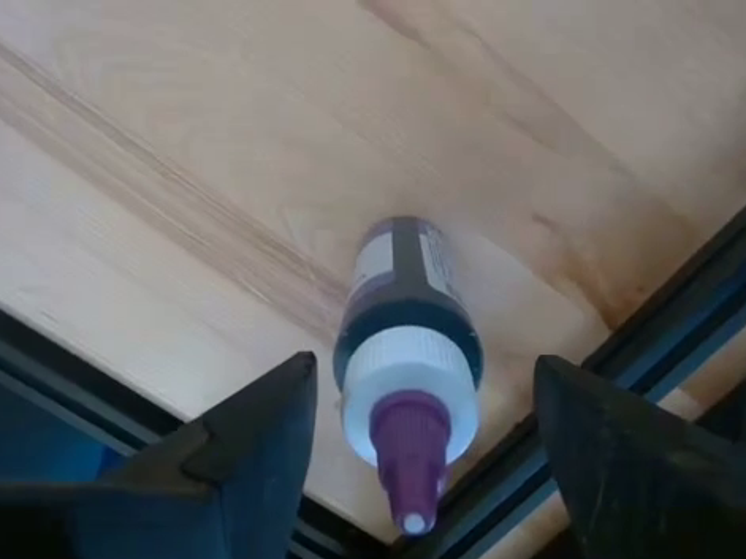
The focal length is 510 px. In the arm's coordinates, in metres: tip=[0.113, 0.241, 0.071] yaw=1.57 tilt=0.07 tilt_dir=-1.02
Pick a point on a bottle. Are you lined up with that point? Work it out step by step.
Bottle: pixel (409, 349)
Going straight down, the gripper lands at: (426, 371)
Error right in the image ≈ -0.004 m
Error up in the image ≈ 0.013 m
Image right, in the arm's axes = (cos(yaw), sin(yaw)) = (cos(1.57), sin(1.57)) = (0.001, 1.000)
Image up, in the arm's axes = (-sin(yaw), cos(yaw)) = (-1.000, 0.001)
Move = error right · image right + error up · image up = -0.004 · (0.001, 1.000) + 0.013 · (-1.000, 0.001) = (-0.013, -0.004) m
Target = tip + move = (0.113, 0.241) + (-0.013, -0.004) = (0.100, 0.237) m
Length of the move = √((-0.013)² + (-0.004)²) = 0.014 m
Lined up (within 0.02 m)? 0.014 < 0.02, so yes
